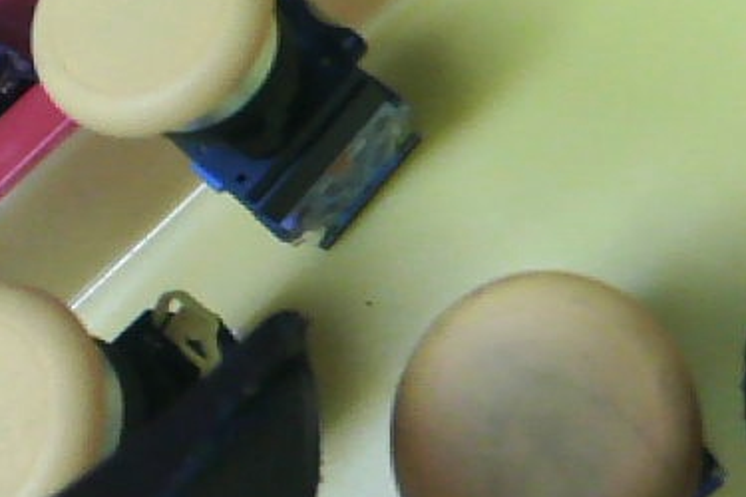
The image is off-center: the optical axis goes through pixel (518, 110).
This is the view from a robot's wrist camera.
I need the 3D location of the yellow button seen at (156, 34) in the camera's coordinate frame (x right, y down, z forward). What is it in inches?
-2.1, -0.4, 5.7
